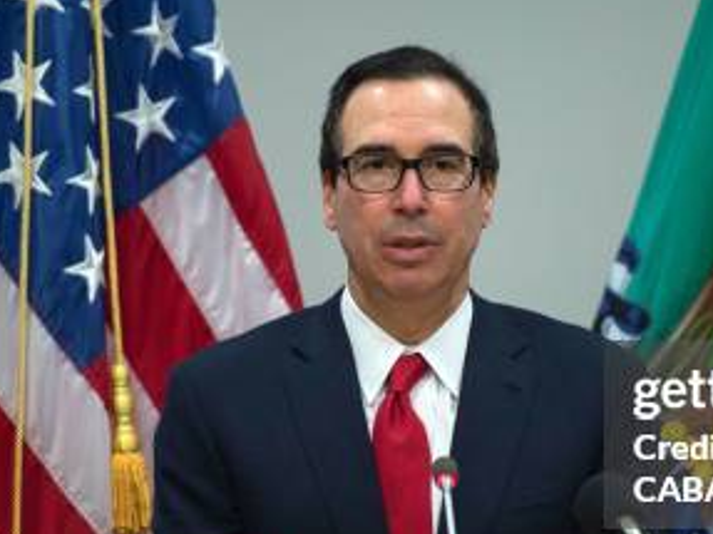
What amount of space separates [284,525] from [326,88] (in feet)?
9.47

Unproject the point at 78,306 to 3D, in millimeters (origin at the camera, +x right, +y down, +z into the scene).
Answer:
(-496, 71, 8496)

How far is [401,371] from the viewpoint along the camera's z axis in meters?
7.19

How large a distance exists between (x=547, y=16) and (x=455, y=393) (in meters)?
2.70

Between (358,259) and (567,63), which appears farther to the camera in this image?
(567,63)

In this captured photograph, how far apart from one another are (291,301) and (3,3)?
79 centimetres

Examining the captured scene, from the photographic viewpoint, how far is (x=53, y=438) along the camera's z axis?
8466 mm

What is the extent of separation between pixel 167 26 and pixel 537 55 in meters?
1.21

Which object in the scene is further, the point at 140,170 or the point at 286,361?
the point at 140,170

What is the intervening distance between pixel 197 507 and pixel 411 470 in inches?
12.7

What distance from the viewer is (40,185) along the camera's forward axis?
8474 millimetres

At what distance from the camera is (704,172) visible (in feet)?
27.9

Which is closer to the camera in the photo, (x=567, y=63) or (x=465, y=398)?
(x=465, y=398)

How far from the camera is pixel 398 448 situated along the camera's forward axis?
710cm

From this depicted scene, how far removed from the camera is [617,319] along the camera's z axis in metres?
8.54

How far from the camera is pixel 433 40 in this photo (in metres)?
9.78

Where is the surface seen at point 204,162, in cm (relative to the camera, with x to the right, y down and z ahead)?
(-28, -19, 877)

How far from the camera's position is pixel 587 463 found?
7180 millimetres

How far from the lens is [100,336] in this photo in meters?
8.52

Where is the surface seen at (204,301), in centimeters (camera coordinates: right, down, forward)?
(-28, 6, 873)

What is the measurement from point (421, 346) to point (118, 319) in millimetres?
1341
